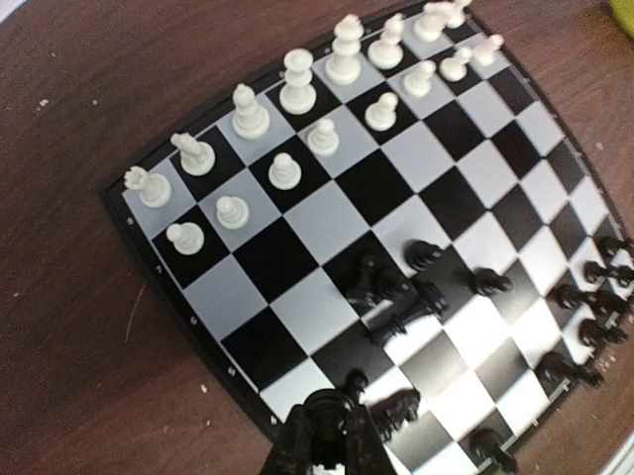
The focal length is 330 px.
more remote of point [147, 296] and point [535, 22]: point [535, 22]
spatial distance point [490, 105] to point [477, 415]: 188 mm
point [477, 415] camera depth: 162 mm
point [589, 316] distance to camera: 175 mm
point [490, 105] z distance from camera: 181 mm
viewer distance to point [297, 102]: 162 mm
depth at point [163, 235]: 158 mm
